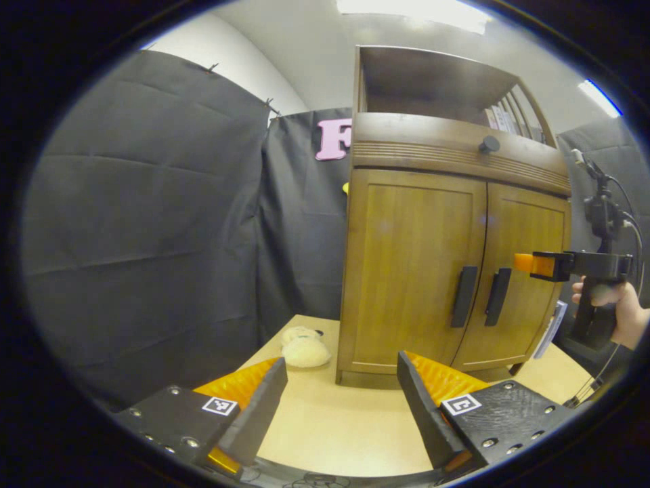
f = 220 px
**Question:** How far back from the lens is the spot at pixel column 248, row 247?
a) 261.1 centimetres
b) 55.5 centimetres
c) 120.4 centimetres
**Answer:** c

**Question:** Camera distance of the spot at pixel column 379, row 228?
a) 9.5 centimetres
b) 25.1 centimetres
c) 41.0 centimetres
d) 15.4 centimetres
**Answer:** c

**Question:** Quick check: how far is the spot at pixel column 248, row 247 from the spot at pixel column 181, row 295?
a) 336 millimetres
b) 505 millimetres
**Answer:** b

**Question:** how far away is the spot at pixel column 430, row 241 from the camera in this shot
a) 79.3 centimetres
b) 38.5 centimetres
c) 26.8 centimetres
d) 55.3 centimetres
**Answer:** b

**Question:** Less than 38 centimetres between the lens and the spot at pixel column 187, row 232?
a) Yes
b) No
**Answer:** b

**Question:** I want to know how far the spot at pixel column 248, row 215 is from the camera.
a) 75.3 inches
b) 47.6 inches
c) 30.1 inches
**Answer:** b

